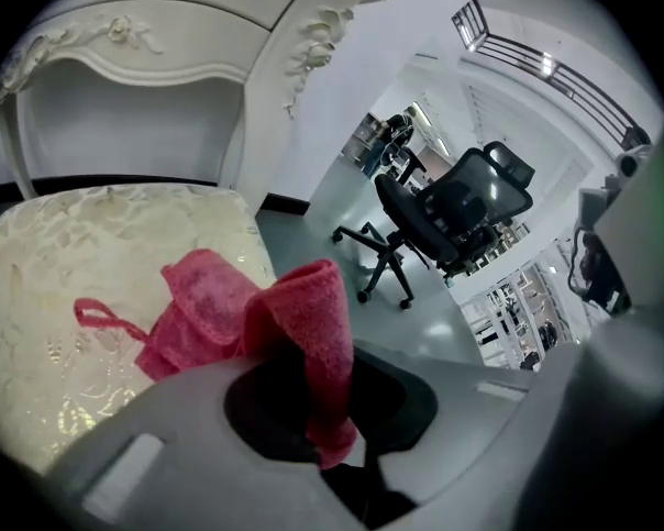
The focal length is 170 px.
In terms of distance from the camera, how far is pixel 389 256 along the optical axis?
0.928 meters

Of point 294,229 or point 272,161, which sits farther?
point 294,229

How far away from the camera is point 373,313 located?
33.01 inches

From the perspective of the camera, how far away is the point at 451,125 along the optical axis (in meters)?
3.251

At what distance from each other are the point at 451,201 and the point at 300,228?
92.9 centimetres

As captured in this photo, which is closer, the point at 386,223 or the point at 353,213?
the point at 353,213

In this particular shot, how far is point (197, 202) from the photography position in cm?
13.7

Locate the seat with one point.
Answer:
[85,277]

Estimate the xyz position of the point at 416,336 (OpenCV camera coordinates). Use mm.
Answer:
(526, 449, 939)

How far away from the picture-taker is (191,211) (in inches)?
5.06

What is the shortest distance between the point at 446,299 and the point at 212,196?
6.885 feet

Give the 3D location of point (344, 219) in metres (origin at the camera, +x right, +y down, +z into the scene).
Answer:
(0.099, -0.358, 1.250)

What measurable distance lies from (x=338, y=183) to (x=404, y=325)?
1534 mm

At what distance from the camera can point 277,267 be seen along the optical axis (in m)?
0.667

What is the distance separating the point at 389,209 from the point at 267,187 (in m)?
0.601

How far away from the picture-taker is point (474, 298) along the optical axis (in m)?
1.653

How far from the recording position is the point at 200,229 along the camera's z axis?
128mm

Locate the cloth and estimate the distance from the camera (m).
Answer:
(303,320), 0.071 m

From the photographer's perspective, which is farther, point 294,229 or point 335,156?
point 294,229
